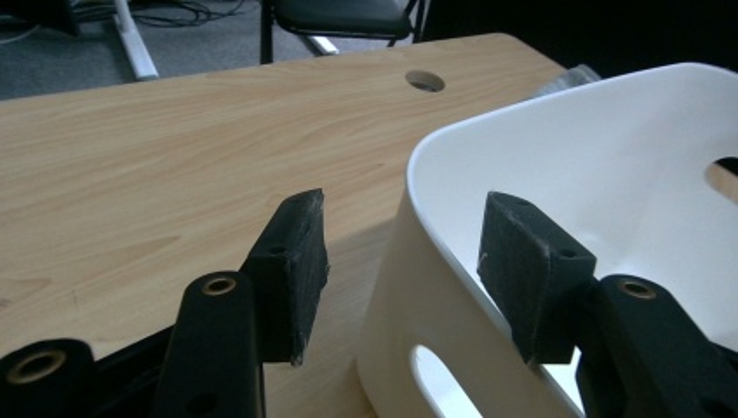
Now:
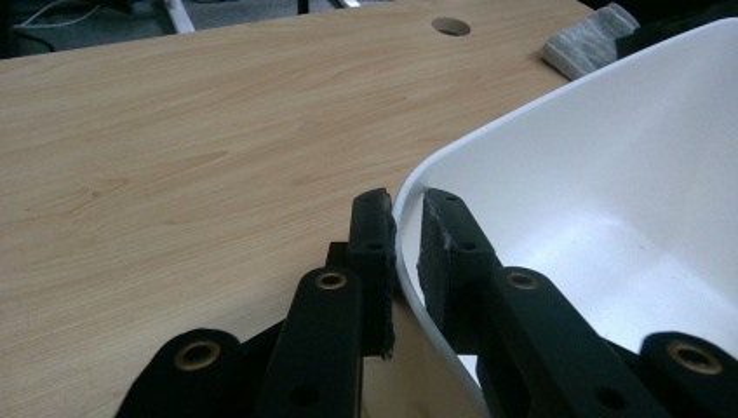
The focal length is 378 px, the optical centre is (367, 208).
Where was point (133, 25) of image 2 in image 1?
[79, 47]
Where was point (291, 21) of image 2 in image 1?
[256, 72]
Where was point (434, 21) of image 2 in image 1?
[407, 75]
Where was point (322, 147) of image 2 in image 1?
hidden
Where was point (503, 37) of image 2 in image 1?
[478, 93]
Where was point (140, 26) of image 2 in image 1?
[87, 48]
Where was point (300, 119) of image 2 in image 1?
[266, 192]
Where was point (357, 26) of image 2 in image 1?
[328, 79]
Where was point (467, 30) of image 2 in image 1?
[441, 85]
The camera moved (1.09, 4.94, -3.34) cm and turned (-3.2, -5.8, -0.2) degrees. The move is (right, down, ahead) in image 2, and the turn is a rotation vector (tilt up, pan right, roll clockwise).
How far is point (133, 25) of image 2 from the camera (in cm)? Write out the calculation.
In image 1: (79, 47)
Lens distortion: small
Corrected for the turn = (79, 47) rotated by (3.2, 5.8, 0.2) degrees = (130, 33)
Parallax in y = 33 - 25 = 8 px, too small to triangulate
Estimated depth ≈ 152.3 cm
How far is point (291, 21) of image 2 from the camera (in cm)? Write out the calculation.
In image 1: (256, 72)
Lens distortion: small
Corrected for the turn = (256, 72) rotated by (3.2, 5.8, 0.2) degrees = (295, 51)
Parallax in y = 51 - 21 = 30 px
Pixels from centre = 51 - 208 = -157 px
Depth = (focal length × move down - pixels from centre × move ahead) / parallax = (378 × 4.94 - (-157) × (-3.34)) / 30 = (1867.32 - 524.38) / 30 = 1342.94 / 30 = 44.8 cm
